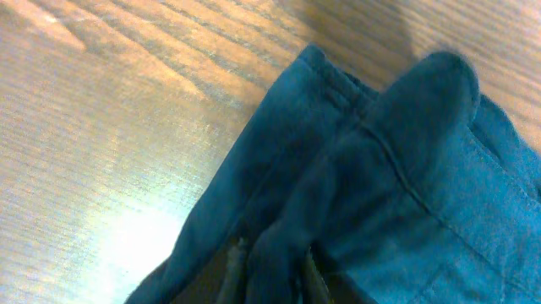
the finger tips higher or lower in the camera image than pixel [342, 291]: higher
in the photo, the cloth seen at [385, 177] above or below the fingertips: above
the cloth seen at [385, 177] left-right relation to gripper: right
